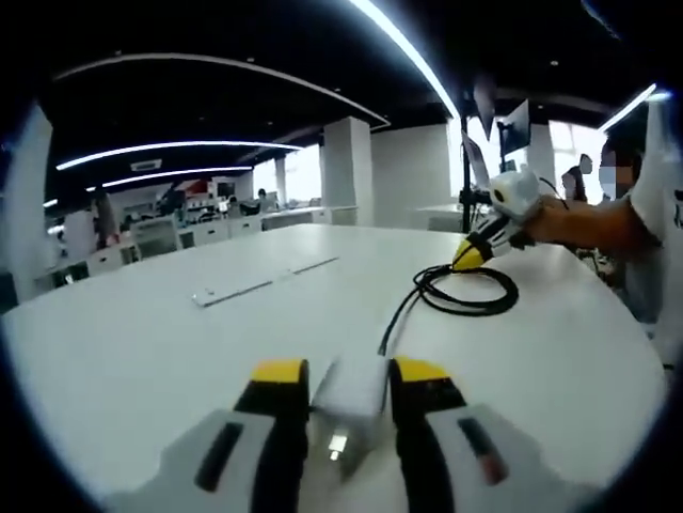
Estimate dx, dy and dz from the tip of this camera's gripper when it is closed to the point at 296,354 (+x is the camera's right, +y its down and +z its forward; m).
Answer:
(-0.041, 0.036, 0.057)

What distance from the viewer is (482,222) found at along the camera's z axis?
0.324 m

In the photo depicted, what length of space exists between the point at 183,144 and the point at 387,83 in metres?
4.326

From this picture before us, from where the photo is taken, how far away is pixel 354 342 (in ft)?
0.646

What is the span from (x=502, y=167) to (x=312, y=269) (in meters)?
1.675

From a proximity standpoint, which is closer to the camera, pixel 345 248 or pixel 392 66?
pixel 345 248

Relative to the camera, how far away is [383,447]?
87 millimetres

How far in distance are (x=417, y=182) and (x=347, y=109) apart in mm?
2208

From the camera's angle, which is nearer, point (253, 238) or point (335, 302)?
point (335, 302)

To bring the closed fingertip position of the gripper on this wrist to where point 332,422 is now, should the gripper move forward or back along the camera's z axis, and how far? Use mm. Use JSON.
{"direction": "back", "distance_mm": 46}

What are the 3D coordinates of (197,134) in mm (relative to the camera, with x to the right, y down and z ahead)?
(-3105, -2547, 3438)

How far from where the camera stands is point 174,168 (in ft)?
14.604

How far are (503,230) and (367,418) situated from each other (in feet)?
1.113

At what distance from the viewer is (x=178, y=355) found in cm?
16.0

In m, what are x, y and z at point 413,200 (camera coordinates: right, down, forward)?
(1.525, -1.252, 4.829)

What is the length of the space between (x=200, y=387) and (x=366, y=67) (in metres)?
3.635

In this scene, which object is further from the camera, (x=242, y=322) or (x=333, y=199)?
(x=333, y=199)

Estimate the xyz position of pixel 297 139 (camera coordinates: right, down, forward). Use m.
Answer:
(-1.275, -3.029, 5.218)

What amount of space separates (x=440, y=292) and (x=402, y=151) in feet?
17.176

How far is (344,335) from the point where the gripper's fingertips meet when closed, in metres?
0.090

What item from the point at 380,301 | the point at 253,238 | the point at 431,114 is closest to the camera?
the point at 380,301

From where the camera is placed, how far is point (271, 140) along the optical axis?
16.438 ft

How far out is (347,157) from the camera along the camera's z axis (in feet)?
13.865

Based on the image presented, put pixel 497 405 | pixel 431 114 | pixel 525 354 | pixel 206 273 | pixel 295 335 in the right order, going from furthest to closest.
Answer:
1. pixel 431 114
2. pixel 206 273
3. pixel 295 335
4. pixel 525 354
5. pixel 497 405

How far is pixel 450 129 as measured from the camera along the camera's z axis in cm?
391.2

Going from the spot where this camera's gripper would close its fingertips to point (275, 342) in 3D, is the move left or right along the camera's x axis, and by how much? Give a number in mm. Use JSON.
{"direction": "left", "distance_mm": 65}

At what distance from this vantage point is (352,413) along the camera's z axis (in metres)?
0.076
